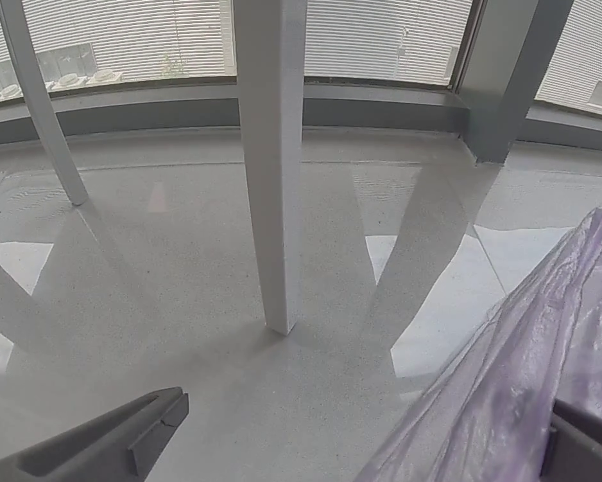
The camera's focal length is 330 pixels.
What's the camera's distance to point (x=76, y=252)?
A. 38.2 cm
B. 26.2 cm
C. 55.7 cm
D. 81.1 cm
A
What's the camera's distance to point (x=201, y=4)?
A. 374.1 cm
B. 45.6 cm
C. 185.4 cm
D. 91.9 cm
B
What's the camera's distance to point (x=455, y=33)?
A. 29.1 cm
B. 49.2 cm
B
